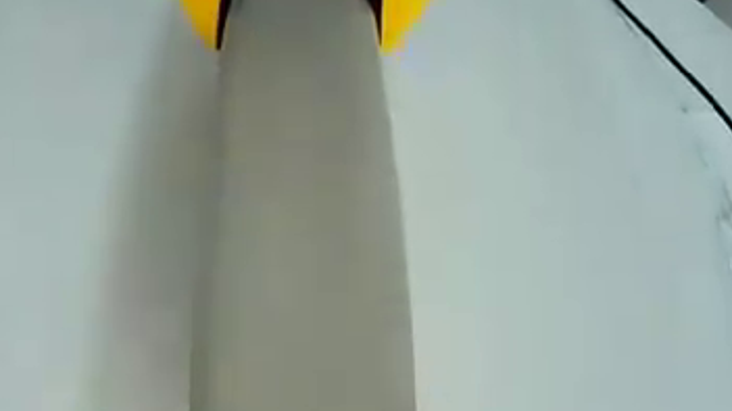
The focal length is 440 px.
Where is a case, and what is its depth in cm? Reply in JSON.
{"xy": [299, 295], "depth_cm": 10.1}
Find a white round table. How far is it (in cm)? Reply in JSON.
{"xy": [587, 316], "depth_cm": 17.0}
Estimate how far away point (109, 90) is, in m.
0.17
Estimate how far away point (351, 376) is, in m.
0.10
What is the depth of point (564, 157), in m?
0.20
